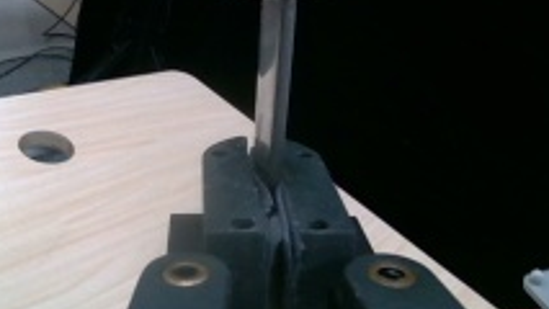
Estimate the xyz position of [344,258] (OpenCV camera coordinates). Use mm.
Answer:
(10, 15, 83)

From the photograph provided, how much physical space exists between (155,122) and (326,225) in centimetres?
51.3

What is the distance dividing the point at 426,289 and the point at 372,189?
4.042 ft

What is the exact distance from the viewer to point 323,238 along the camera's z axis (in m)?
0.082

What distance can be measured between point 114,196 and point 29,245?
0.303 feet

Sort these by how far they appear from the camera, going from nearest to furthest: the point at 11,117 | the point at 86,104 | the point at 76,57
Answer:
the point at 11,117, the point at 86,104, the point at 76,57

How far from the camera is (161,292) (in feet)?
0.220

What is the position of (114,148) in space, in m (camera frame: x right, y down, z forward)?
(-0.151, -0.006, 0.515)

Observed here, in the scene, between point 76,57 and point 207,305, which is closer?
point 207,305

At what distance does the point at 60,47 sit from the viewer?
196.4 cm

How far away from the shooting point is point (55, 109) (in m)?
0.530

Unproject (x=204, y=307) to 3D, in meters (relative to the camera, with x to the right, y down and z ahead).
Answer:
(-0.008, 0.018, 0.065)

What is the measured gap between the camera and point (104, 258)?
1.323 ft

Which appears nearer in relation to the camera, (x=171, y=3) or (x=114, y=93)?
(x=114, y=93)

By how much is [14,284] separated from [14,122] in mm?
192

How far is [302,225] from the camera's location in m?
0.084

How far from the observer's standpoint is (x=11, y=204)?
1.341 ft

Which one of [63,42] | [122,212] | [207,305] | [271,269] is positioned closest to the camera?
[207,305]

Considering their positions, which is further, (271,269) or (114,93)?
(114,93)

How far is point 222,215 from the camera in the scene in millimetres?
84

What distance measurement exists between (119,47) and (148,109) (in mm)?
963

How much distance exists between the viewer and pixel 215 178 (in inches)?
3.75

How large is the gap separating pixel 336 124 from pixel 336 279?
1.228 m
